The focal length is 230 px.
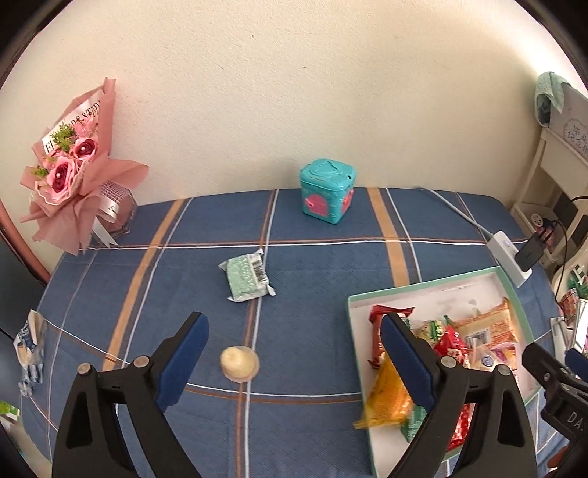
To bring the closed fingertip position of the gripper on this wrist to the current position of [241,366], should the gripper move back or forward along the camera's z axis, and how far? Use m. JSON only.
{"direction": "forward", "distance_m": 0.085}

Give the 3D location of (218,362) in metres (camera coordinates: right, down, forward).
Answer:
(-0.091, 0.135, 0.245)

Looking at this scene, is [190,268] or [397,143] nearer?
[190,268]

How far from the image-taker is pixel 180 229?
40.3cm

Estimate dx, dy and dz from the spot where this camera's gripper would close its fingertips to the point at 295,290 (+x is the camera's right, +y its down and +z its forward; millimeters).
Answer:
(3, 16, 172)

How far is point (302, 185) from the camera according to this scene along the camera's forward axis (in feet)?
1.17

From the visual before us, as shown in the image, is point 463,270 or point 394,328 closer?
point 394,328

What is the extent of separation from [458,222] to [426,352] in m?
0.42

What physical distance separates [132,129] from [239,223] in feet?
1.07

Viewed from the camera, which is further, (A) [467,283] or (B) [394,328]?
(A) [467,283]

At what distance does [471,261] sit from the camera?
0.997 feet

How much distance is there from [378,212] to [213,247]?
0.983 feet

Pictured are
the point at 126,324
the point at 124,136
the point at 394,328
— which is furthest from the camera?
the point at 124,136

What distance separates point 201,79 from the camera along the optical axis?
28.0 cm

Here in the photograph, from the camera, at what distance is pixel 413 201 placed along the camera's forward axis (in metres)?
0.41

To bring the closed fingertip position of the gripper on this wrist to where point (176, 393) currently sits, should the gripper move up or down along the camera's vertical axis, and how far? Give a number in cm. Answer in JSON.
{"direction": "down", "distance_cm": 1.8}

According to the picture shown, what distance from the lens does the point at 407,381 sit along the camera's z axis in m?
0.07

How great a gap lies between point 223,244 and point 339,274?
0.19 metres

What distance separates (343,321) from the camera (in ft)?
0.88

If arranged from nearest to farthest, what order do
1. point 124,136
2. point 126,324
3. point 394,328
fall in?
1. point 394,328
2. point 126,324
3. point 124,136

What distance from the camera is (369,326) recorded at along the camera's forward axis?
0.26 metres

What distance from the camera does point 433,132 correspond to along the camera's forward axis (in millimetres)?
339

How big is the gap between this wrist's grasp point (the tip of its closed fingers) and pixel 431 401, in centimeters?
9.2

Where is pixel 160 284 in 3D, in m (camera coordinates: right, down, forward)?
(-0.218, 0.051, 0.322)

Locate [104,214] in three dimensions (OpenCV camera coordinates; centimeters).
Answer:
(-35.6, -7.1, 31.2)

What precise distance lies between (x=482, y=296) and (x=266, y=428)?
36.2cm

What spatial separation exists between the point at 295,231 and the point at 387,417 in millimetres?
302
